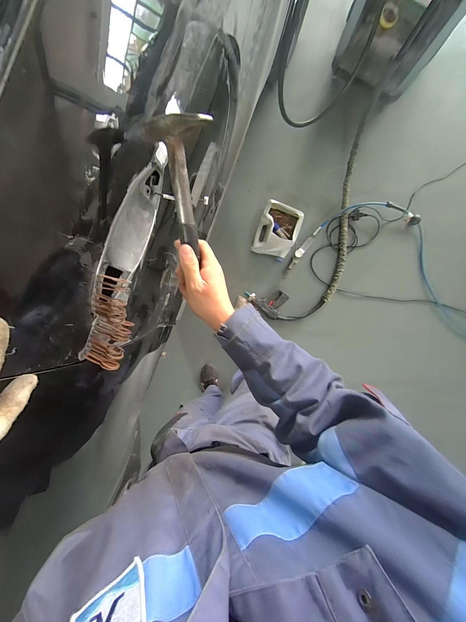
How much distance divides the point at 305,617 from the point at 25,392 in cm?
35.2

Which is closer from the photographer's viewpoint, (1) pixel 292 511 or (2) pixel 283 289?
(1) pixel 292 511

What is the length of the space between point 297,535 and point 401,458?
0.421 ft

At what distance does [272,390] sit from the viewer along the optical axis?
0.377 meters

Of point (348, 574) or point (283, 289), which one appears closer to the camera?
point (348, 574)

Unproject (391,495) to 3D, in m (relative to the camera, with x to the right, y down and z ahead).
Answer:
(0.158, 0.184, 0.234)

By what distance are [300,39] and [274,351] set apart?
7.226 ft

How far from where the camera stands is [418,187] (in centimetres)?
175.1

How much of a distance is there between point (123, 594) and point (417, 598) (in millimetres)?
233

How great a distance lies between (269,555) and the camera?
208 millimetres

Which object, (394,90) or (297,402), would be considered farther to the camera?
(394,90)

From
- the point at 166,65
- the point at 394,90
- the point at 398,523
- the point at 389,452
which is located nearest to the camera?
the point at 398,523

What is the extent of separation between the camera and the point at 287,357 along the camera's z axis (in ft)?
1.272

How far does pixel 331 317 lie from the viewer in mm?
1604

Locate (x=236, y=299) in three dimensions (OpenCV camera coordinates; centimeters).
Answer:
(2.3, -7.5, 152.4)

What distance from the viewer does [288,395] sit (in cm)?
35.8

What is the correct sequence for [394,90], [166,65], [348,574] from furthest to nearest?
[394,90]
[166,65]
[348,574]

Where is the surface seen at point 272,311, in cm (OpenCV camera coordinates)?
(25.4, 0.1, 151.6)

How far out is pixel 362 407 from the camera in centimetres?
29.9

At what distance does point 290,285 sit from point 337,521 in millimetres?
1367

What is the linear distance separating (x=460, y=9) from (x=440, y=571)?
198.8 centimetres

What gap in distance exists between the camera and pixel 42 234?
29.3cm

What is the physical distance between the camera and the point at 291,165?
1558mm
